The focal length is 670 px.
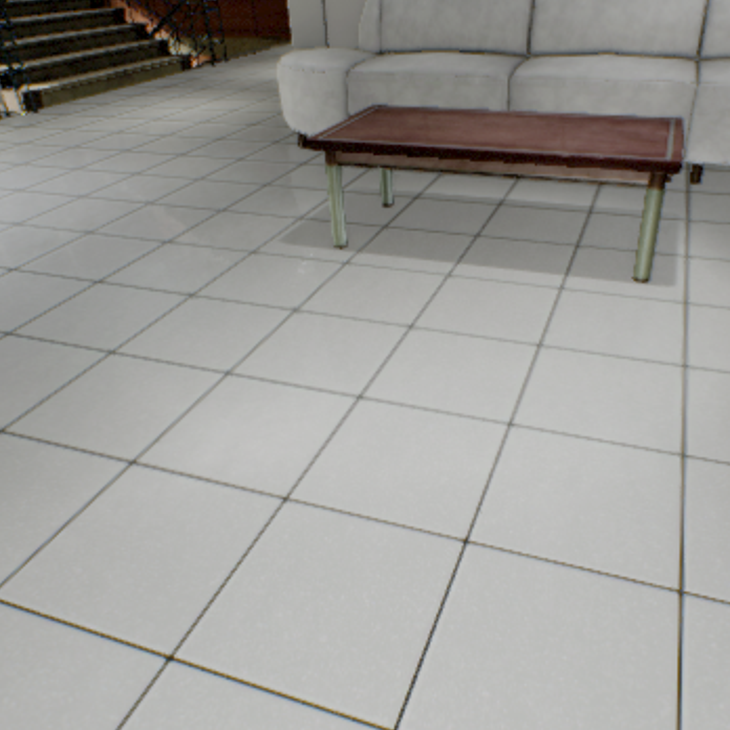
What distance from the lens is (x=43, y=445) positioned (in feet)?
6.94

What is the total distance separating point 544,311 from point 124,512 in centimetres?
168

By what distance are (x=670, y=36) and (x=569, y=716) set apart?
4160 millimetres

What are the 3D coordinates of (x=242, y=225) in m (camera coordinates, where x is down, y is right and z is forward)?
(-0.75, -0.64, 3.69)

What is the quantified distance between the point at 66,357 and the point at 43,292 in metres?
0.67

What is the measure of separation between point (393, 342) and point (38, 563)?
1326 mm

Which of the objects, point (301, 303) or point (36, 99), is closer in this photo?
point (301, 303)

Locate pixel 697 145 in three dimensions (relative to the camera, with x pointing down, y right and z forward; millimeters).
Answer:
(-1265, 1929, 3719)

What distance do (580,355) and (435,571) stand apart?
1101mm

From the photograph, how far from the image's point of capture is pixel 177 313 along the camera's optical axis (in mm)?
2824

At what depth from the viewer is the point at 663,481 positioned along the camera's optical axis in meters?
1.76

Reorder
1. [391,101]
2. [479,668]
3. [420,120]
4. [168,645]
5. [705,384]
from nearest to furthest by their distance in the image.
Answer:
[479,668]
[168,645]
[705,384]
[420,120]
[391,101]

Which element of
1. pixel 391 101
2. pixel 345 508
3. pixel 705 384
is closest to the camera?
pixel 345 508

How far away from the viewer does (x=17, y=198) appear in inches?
171

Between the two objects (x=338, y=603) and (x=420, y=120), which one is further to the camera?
(x=420, y=120)

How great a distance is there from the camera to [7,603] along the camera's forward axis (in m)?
1.61

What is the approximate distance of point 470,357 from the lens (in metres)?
2.37

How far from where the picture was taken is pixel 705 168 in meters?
4.12

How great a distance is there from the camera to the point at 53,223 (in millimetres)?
3885

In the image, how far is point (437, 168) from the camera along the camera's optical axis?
2.92 meters

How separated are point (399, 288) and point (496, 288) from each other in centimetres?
42

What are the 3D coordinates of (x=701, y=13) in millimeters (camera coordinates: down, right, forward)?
(-2139, 2060, 3916)

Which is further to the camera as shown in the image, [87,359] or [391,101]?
[391,101]
